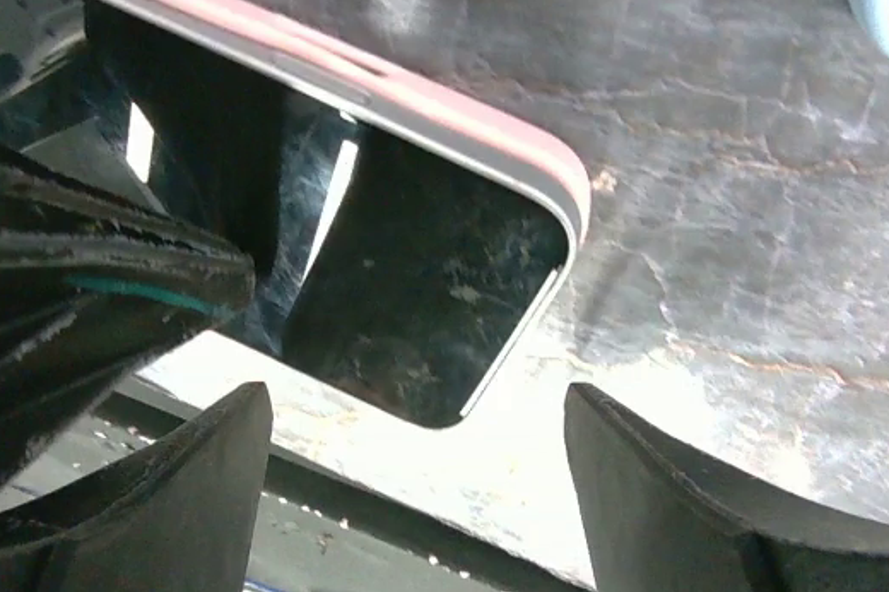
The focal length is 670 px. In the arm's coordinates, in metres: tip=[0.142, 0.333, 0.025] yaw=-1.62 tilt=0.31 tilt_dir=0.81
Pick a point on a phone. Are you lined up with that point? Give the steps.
Phone: at (407, 219)
Going straight down, the gripper lands at: (417, 396)
Offset right in the picture ≈ -0.001 m
Offset up in the picture ≈ 0.047 m
Picture right, in the arm's axes = (cos(yaw), sin(yaw)) = (cos(-1.62), sin(-1.62)) = (-0.049, -0.999)
Picture up, in the arm's axes = (-sin(yaw), cos(yaw)) = (0.999, -0.049)
Move = offset right × picture right + offset up × picture up = -0.001 × (-0.049, -0.999) + 0.047 × (0.999, -0.049) = (0.047, -0.001) m
New position = tip + move = (0.142, 0.333) + (0.047, -0.001) = (0.189, 0.332) m
Length of the move = √(0.047² + (-0.001)²) = 0.047 m
Lined up (within 0.02 m)? 0.047 ≥ 0.02, so no
